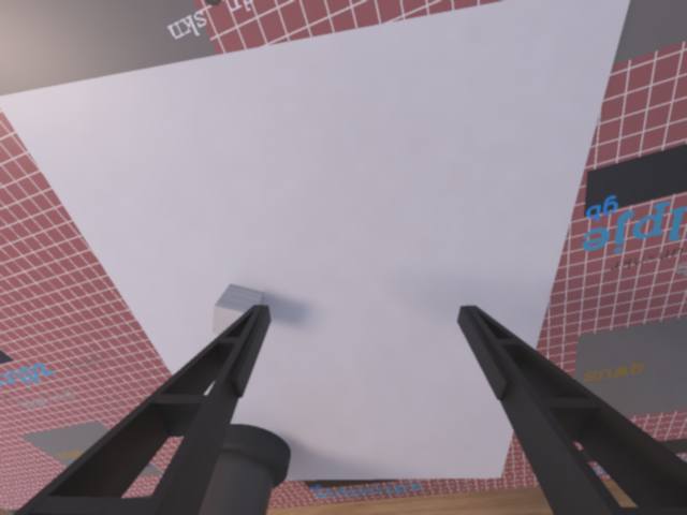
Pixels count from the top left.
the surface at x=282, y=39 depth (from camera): 5 inches
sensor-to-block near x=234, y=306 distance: 7 inches
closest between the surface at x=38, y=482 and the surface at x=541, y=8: The surface at x=541, y=8
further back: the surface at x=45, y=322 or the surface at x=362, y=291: The surface at x=45, y=322
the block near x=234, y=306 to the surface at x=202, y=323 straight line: 2 inches
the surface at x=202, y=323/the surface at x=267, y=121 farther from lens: The surface at x=202, y=323
